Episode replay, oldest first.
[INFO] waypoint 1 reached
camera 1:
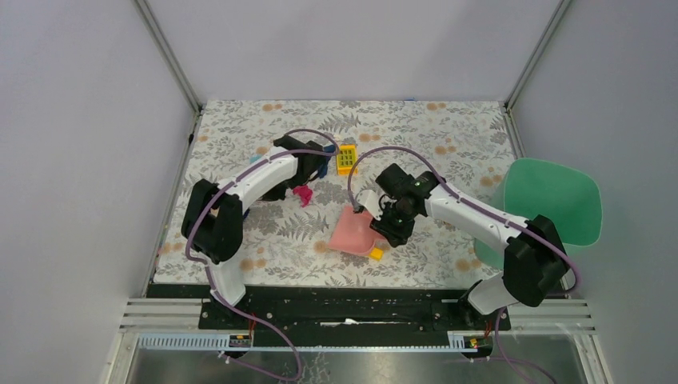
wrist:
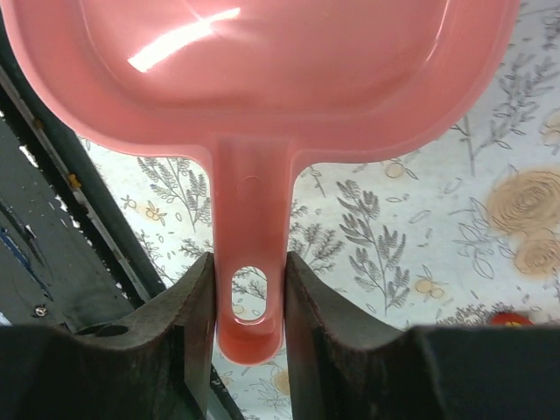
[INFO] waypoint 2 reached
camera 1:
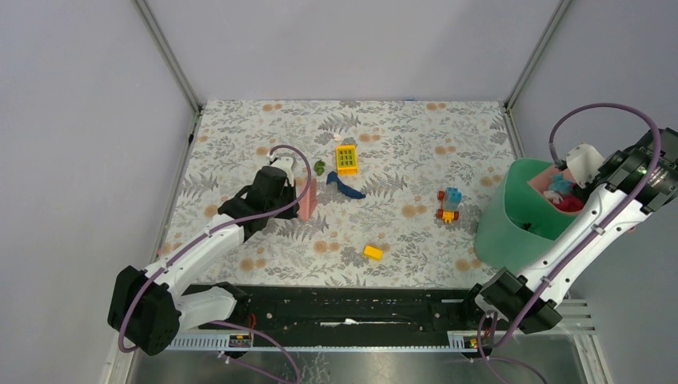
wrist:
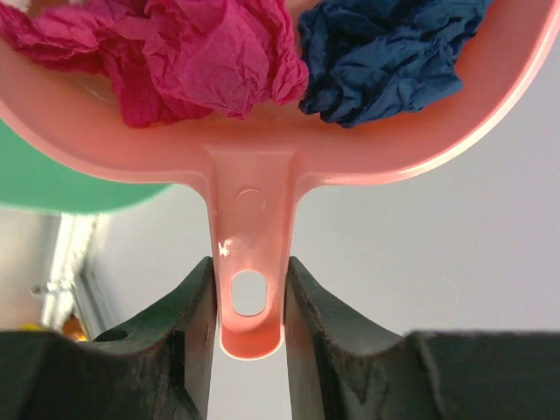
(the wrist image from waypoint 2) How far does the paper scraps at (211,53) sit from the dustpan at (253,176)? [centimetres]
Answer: roughly 3.5cm
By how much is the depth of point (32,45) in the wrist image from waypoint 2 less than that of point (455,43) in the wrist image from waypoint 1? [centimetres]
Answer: 2.5cm
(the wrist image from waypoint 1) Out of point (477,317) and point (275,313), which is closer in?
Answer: point (275,313)
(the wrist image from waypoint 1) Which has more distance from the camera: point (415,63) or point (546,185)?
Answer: point (546,185)
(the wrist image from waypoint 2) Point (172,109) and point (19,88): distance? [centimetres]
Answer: roughly 3.9cm
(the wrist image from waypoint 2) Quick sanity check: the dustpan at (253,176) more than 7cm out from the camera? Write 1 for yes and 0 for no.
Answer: 1
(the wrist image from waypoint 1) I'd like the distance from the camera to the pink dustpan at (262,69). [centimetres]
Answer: roughly 13.1cm
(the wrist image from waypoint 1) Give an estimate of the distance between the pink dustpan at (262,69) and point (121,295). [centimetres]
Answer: roughly 21.7cm
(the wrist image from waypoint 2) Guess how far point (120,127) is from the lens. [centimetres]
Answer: roughly 10.9cm
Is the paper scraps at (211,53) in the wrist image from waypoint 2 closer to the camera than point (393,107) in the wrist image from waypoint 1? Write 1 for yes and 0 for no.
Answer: 1
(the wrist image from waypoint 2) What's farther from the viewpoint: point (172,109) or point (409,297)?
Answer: point (409,297)
